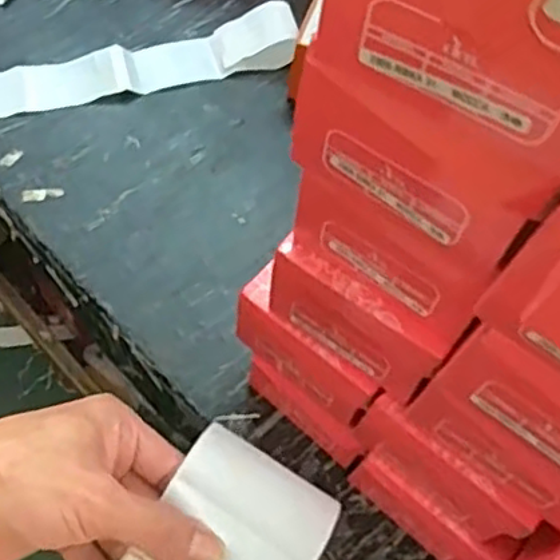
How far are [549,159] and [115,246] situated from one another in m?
0.592

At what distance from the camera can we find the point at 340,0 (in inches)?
11.62

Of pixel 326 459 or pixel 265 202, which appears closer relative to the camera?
pixel 326 459

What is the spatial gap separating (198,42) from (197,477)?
73.8 centimetres

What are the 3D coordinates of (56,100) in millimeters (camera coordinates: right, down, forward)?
(-279, -225, 904)

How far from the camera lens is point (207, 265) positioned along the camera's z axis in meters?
0.817

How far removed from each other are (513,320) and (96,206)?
22.85 inches

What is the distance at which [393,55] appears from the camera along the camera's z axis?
30.2 cm

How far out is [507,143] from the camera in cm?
31.0

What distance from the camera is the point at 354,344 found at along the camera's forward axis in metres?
0.546

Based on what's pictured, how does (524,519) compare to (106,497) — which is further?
(524,519)

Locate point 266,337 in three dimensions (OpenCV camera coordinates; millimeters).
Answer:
(-14, 44, 624)

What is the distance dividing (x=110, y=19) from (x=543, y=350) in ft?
2.655

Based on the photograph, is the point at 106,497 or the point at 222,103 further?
the point at 222,103

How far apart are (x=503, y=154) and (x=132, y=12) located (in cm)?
80.7

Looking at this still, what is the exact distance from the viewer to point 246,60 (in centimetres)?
95.3

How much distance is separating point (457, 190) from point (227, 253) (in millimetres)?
489

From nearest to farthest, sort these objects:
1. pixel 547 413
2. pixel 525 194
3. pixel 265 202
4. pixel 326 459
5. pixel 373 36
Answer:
pixel 373 36 → pixel 525 194 → pixel 547 413 → pixel 326 459 → pixel 265 202

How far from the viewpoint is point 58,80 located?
0.922 meters

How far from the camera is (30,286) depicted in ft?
5.016

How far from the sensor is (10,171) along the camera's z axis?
862 mm

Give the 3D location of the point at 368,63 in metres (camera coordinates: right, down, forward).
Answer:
(0.034, -0.089, 0.313)

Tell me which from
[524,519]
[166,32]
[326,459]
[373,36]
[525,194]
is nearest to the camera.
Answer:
[373,36]
